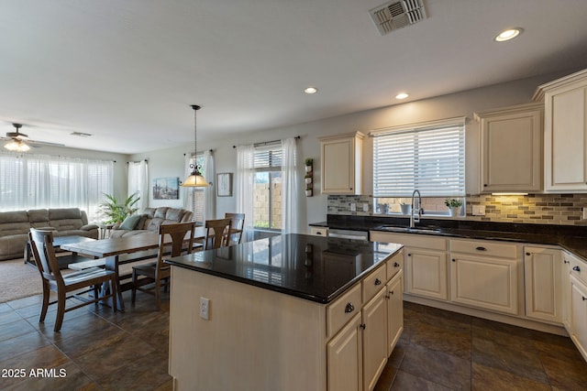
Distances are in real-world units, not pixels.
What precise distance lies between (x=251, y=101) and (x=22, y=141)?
4.23 m

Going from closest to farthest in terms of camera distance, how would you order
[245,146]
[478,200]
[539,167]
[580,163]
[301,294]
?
[301,294] → [580,163] → [539,167] → [478,200] → [245,146]

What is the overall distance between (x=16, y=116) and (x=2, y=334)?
353cm

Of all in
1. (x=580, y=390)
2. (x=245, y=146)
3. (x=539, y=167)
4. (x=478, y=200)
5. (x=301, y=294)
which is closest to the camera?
(x=301, y=294)

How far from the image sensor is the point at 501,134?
9.08 feet

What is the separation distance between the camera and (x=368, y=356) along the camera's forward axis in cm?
151

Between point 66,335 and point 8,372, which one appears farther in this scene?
point 66,335

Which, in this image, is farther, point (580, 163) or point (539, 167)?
point (539, 167)

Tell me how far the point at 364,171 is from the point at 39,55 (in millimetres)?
3834

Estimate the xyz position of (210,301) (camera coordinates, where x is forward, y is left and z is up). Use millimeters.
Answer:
(1441, 459, -589)

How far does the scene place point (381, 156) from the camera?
12.6ft

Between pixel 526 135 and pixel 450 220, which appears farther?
pixel 450 220

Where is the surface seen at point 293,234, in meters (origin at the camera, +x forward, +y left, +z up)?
(2.68, 0.00, -0.41)

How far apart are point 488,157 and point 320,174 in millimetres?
2241

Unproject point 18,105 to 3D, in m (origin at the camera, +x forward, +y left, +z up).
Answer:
(3.66, 3.86, 1.26)

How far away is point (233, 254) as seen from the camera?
71.9 inches

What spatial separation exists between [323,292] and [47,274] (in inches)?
120

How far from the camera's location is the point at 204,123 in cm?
460

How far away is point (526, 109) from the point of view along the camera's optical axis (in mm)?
2627

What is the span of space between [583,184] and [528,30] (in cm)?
132

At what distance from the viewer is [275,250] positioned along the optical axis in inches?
77.4

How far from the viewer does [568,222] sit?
2670 mm

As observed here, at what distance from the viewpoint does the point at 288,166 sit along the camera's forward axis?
182 inches
